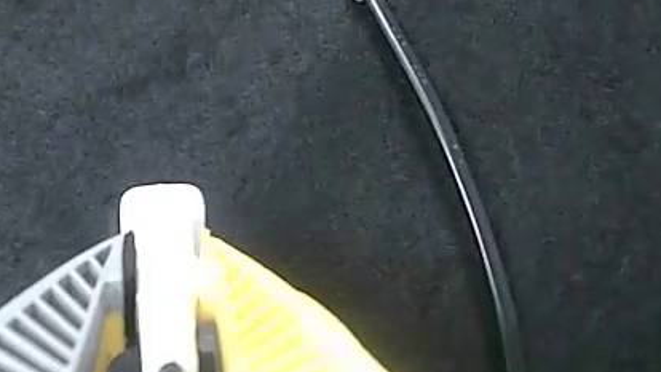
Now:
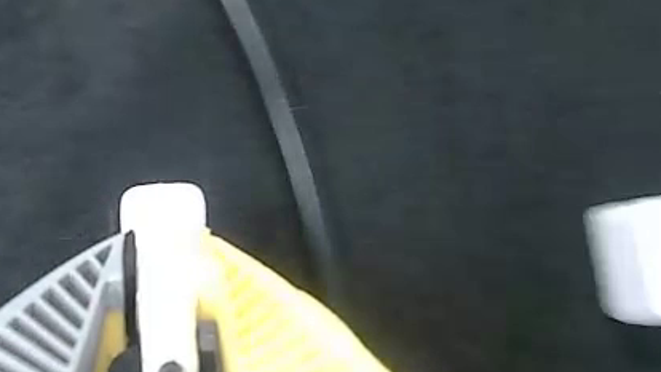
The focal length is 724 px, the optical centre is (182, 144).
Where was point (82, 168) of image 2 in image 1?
[245, 212]
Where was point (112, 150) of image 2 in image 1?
[275, 195]
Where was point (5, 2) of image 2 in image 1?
[170, 47]
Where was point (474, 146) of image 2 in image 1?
out of view
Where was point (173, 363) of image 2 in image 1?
on the gripper
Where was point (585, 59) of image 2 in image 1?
out of view
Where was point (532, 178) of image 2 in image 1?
out of view
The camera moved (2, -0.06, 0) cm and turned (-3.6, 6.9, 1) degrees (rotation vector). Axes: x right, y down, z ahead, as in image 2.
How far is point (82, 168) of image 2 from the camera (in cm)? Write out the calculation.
In image 1: (245, 212)
Lens distortion: small
With the camera's turn undone = (245, 212) rotated by (3.6, -6.9, -1) degrees = (158, 166)
Parallax in x = 158 − 82 = 76 px
Pixels from centre = 158 − 182 = -24 px
Depth = (focal length × move right − pixels from centre × move ahead) ÷ parallax = (724 × 2 − (-24) × 0) ÷ 76 = (1448 − 0) ÷ 76 = 1448 ÷ 76 = 19.1 cm
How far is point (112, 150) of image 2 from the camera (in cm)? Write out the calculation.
In image 1: (275, 195)
Lens distortion: small
With the camera's turn undone = (275, 195) rotated by (3.6, -6.9, -1) degrees = (188, 148)
Parallax in x = 188 − 112 = 76 px
Pixels from centre = 188 − 182 = 6 px
Depth = (focal length × move right − pixels from centre × move ahead) ÷ parallax = (724 × 2 − 6 × 0) ÷ 76 = (1448 − 0) ÷ 76 = 1448 ÷ 76 = 19.1 cm
